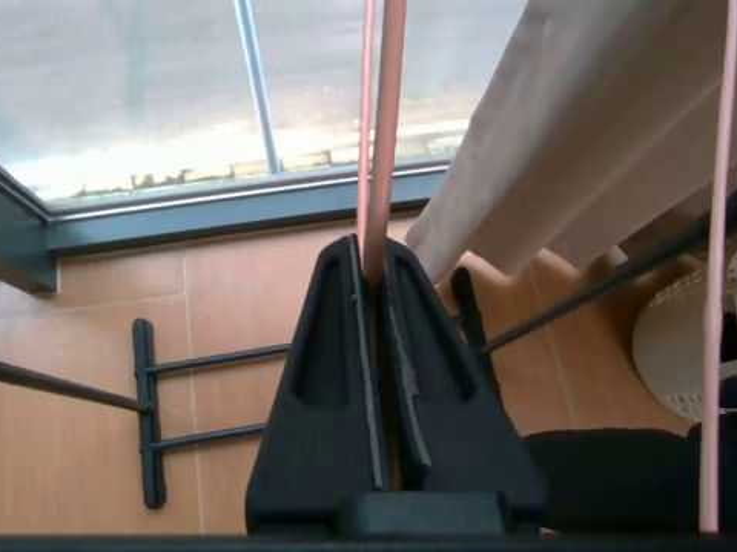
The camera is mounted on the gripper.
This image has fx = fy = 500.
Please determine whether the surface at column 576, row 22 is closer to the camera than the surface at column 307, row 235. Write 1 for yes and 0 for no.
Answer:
1
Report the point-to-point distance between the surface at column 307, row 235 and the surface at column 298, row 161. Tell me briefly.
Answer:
~18.6 cm
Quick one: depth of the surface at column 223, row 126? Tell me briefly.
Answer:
About 106.3 cm from the camera.
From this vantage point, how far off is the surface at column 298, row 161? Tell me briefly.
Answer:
Approximately 122.4 cm.
